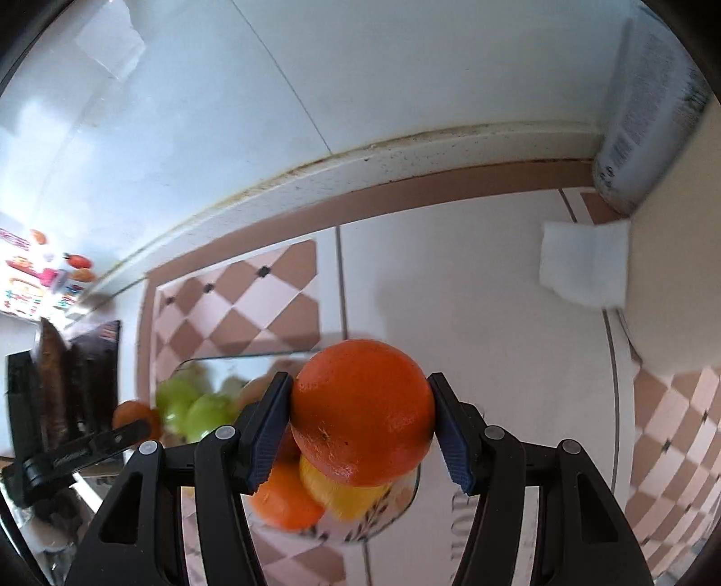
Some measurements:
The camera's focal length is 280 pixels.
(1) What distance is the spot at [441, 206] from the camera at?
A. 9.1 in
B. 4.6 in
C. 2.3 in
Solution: A
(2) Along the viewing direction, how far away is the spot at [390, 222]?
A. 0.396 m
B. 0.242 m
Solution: B
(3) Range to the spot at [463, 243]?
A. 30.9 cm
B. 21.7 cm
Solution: B
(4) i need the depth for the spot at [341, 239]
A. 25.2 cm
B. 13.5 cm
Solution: A
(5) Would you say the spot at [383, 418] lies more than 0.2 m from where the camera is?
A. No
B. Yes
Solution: A
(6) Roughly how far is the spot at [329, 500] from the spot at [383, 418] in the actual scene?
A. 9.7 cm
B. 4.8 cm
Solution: A
